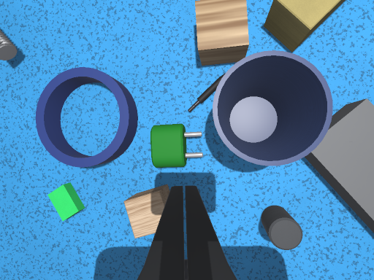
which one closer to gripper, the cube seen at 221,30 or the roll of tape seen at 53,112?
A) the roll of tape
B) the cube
B)
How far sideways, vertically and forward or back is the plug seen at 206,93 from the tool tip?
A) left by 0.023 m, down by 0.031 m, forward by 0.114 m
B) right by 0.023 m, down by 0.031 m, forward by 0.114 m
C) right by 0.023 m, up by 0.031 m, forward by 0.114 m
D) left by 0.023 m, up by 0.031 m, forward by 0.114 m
C)
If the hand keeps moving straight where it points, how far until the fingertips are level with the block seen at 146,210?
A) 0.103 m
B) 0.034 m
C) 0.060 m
C)
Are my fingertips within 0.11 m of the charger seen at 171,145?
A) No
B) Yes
B)
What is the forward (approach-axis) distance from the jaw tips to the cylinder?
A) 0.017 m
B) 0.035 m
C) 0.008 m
B)
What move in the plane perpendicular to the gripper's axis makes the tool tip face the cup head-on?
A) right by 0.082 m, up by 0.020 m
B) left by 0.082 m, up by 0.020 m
A)
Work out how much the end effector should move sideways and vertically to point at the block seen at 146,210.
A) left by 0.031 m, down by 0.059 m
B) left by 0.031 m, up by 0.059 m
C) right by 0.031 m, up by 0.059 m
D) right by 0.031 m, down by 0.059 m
A)
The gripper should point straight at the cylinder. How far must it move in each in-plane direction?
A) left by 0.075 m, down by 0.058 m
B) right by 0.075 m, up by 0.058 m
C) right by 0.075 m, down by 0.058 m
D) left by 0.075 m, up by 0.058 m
C)
